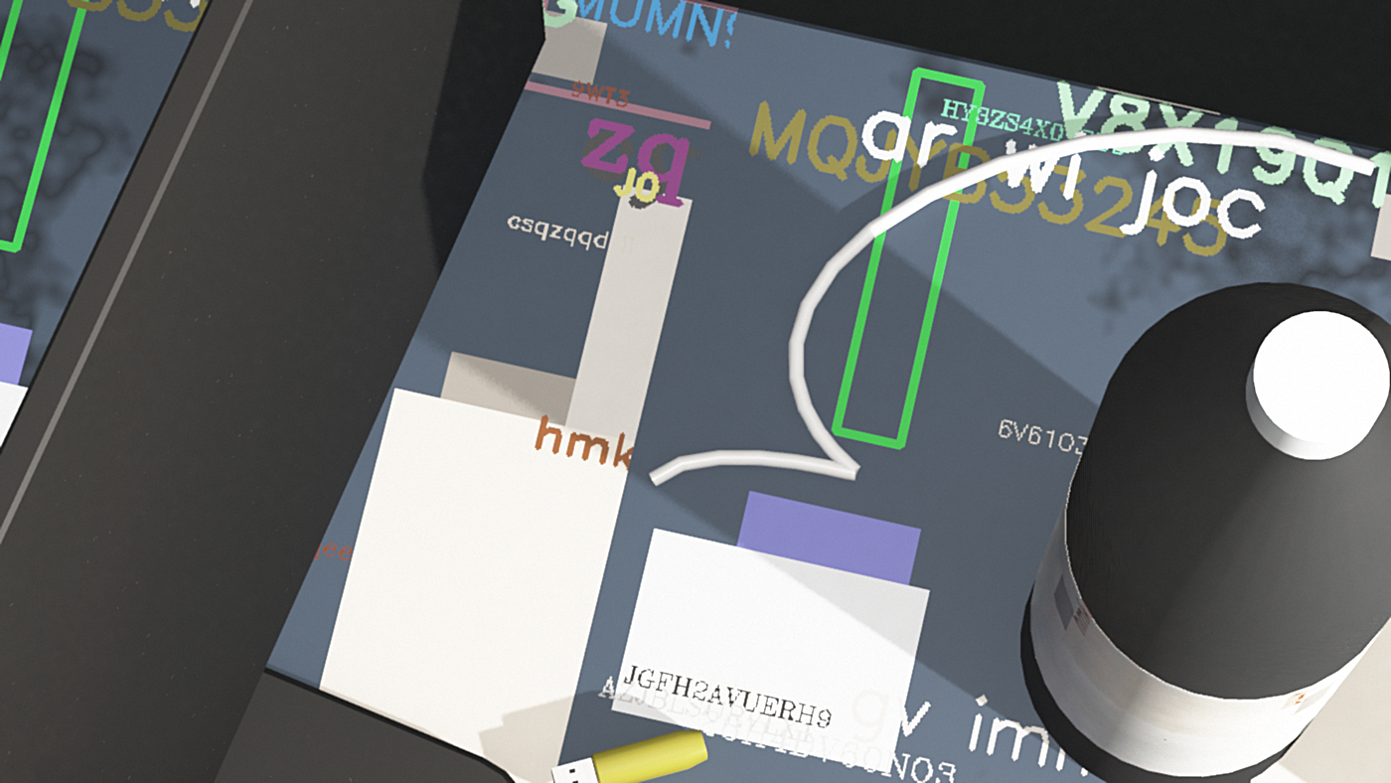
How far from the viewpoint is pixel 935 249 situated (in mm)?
1352

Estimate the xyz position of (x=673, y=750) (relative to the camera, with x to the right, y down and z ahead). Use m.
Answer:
(-0.006, 0.102, 1.301)

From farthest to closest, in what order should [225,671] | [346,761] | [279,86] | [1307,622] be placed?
[346,761]
[225,671]
[1307,622]
[279,86]

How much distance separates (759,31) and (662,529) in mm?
154

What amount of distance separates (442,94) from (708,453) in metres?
0.21

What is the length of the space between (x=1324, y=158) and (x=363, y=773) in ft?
1.10

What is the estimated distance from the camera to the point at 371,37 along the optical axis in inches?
40.68

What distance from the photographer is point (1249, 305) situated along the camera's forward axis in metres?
1.09

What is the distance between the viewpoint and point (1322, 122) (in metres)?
2.08

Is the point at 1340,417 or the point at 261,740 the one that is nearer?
the point at 1340,417

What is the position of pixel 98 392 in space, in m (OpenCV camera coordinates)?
(-0.118, 0.000, 0.906)

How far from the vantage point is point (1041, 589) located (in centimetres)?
124.6

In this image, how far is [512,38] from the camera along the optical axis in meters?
1.22

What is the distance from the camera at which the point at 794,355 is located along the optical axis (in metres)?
1.34

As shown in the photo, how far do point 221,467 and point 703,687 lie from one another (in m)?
0.29

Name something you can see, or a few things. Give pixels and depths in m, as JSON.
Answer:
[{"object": "bottle", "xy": [1218, 540], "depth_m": 1.067}]

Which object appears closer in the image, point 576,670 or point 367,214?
point 367,214

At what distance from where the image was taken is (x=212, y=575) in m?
1.10
